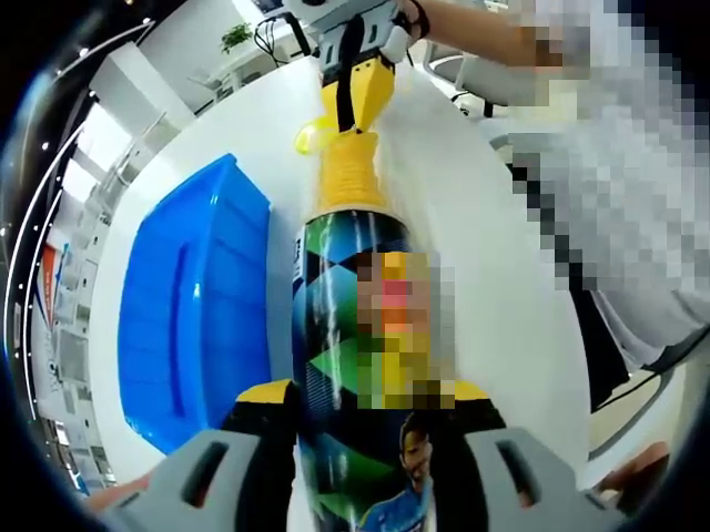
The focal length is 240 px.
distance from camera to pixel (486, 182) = 16.7 cm
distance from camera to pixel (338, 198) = 11.2 cm
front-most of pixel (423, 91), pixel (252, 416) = pixel (252, 416)
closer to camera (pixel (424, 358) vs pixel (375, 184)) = pixel (424, 358)
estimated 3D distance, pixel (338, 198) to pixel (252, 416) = 10.4 cm
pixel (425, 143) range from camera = 19.7 cm
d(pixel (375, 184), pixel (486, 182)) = 11.0 cm
